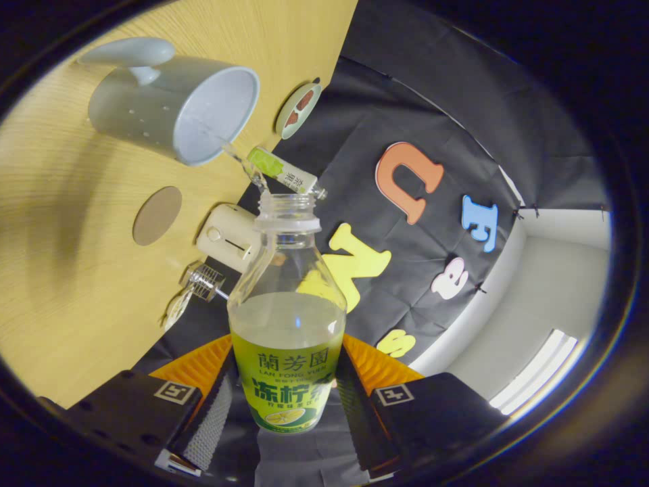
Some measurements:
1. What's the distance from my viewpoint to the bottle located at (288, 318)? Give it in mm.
~87 mm.
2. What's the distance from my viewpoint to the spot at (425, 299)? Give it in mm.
~1019 mm.
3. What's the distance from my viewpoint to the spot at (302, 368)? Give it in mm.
~85 mm.
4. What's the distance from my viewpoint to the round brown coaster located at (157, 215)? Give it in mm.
~271 mm.
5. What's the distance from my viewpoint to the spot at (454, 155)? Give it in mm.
~787 mm.
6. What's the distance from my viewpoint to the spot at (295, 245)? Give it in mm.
~100 mm.
